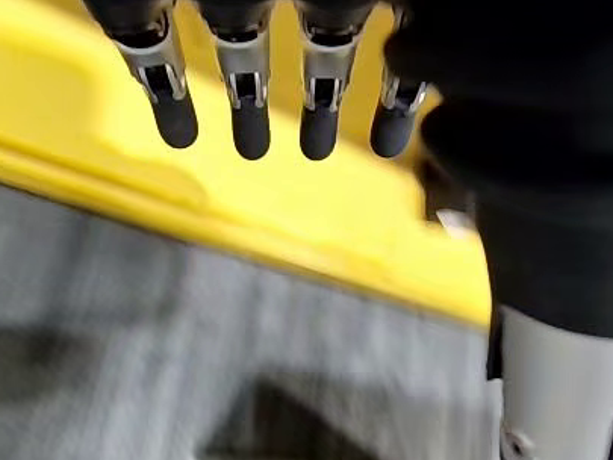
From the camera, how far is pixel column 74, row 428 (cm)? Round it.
52cm

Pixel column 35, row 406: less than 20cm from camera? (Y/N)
N

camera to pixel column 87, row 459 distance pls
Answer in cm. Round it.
52cm

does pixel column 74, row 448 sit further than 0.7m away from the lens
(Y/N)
N

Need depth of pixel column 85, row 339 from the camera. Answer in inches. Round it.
22in

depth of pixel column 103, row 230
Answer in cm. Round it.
60cm

